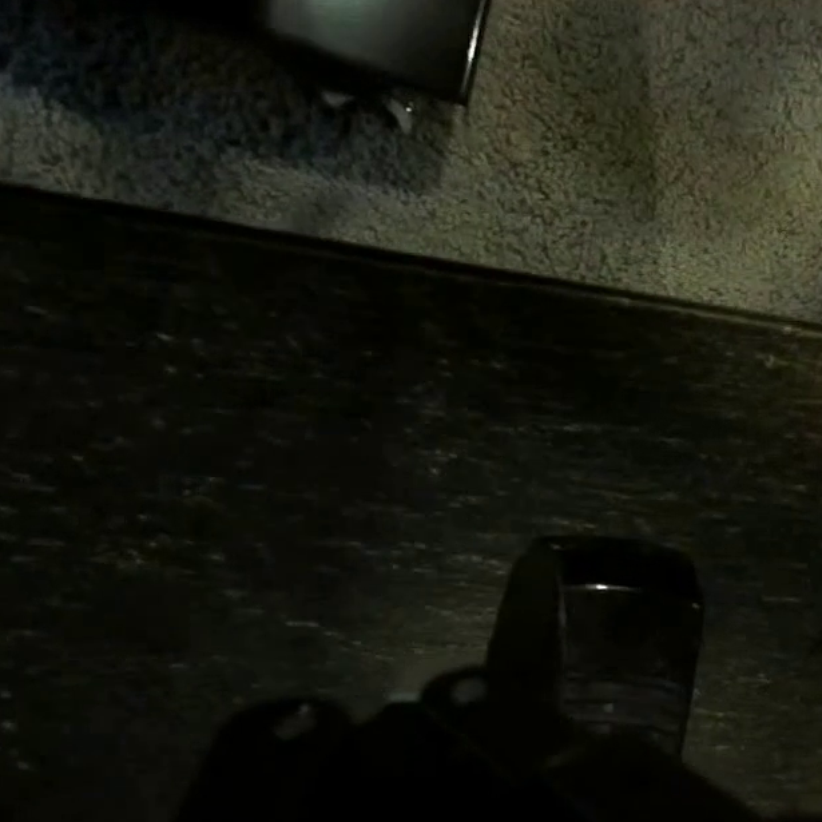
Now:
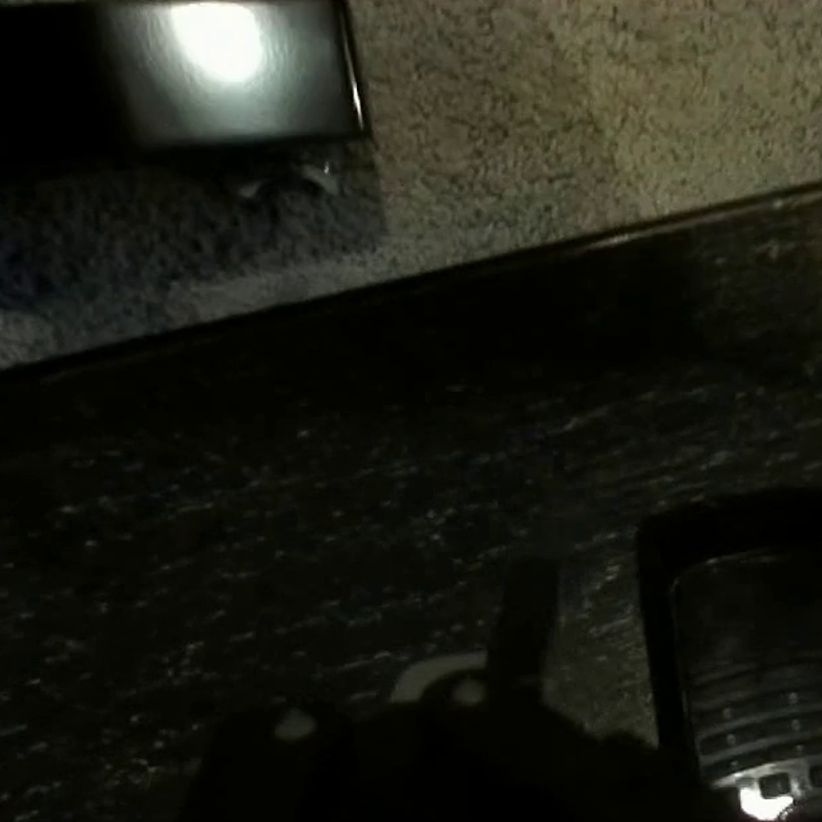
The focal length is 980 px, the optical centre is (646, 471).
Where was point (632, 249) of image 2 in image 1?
[671, 316]
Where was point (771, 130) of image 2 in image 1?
[795, 238]
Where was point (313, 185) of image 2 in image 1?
[391, 118]
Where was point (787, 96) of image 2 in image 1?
[819, 217]
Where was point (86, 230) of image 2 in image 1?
[170, 69]
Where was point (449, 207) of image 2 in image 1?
[500, 187]
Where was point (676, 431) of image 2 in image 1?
[645, 464]
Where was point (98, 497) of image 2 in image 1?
[190, 337]
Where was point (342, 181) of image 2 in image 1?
[418, 125]
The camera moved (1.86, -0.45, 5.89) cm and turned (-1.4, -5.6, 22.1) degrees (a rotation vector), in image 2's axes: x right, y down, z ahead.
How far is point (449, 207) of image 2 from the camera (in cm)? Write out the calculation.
Match in image 1: (500, 187)
Lens distortion: small
Without the rotation = (500, 187) rotated by (1.4, 5.6, -22.1) degrees = (494, 223)
Parallax in x = 494 - 449 = 45 px
Pixels from centre = 494 - 646 = -152 px
Depth = (focal length * move right - pixels from centre * move ahead) / parallax = (980 * 1.86 - (-152) * 5.89) / 45 = (1822.8 - (-895.28)) / 45 = 2718.08 / 45 = 60.4 cm
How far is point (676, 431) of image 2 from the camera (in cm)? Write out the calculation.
Match in image 1: (645, 464)
Lens distortion: small
Without the rotation = (645, 464) rotated by (1.4, 5.6, -22.1) degrees = (732, 423)
Parallax in x = 732 - 676 = 56 px
Pixels from centre = 732 - 646 = 86 px
Depth = (focal length * move right - pixels from centre * move ahead) / parallax = (980 * 1.86 - 86 * 5.89) / 56 = (1822.8 - 506.54) / 56 = 1316.26 / 56 = 23.5 cm
